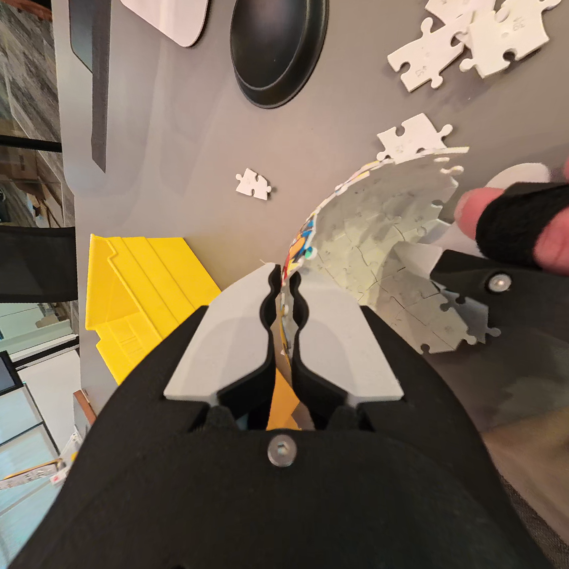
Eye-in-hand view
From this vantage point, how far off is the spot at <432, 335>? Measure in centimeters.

~16.3 centimeters

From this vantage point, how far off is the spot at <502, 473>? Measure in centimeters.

~19.1 centimeters

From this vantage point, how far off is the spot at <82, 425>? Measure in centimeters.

~141.1 centimeters

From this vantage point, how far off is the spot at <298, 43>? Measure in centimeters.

~16.6 centimeters

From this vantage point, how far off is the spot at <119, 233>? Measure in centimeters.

~45.1 centimeters

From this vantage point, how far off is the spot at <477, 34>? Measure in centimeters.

~11.9 centimeters

